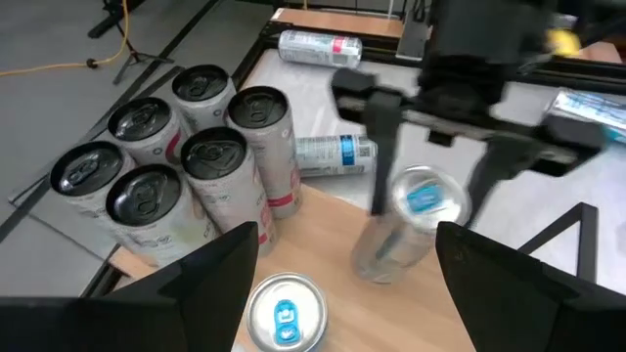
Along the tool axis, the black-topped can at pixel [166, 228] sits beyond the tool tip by 10 centimetres.
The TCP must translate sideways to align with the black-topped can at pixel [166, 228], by 12 centimetres to the left.
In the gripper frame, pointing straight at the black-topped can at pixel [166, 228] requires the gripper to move down.
